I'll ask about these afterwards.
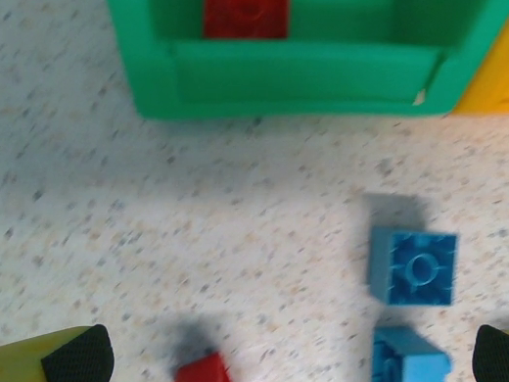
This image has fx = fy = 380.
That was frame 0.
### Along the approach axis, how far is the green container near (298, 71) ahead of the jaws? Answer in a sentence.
Depth-wise, along the approach, the green container near (298, 71) lies in front of the fingers by 6.9cm.

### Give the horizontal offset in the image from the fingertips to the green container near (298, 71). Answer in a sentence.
Laterally, the green container near (298, 71) lies away from the gripper tips by 0.1cm right.

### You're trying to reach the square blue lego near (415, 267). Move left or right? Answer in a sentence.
With the gripper as reference, the square blue lego near (415, 267) sits to the right.

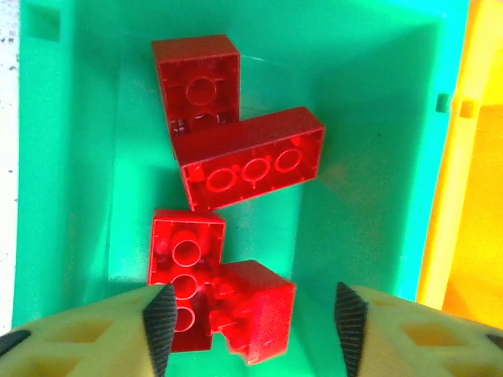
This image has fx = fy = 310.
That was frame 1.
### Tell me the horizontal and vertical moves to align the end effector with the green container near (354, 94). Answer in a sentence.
The in-plane displacement between the gripper axis and the green container near (354, 94) amounts to 4.1cm right and 4.9cm up.

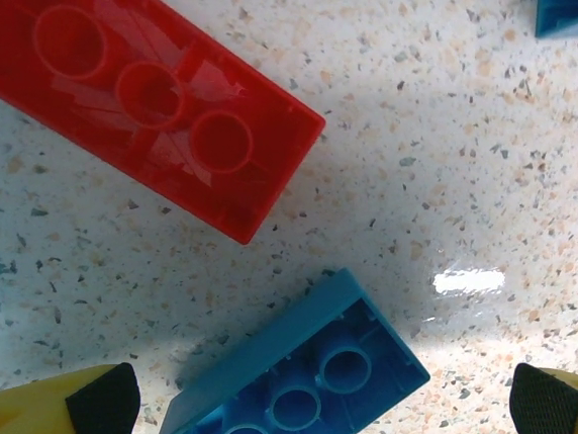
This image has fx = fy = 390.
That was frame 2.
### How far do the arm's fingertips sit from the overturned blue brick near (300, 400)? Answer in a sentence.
The distance from the fingertips to the overturned blue brick near (300, 400) is 1.8cm.

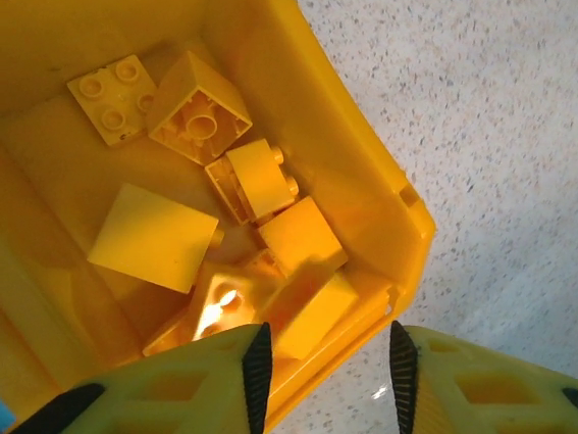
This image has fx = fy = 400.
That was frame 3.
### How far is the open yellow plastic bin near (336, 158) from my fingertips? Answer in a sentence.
The straight-line distance between the gripper tips and the open yellow plastic bin near (336, 158) is 8.1cm.

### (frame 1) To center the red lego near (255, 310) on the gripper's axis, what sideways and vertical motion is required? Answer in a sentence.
To point right at the red lego near (255, 310), I need to shift 0.0cm right and 3.2cm down.

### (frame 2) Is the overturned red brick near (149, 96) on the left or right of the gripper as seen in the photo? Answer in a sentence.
In the photo, the overturned red brick near (149, 96) is found to the left of the gripper.

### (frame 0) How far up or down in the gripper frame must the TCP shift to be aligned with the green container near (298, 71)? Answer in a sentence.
The TCP, moving up or down in the tool frame to center on the green container near (298, 71), needs to go 5.5cm up.

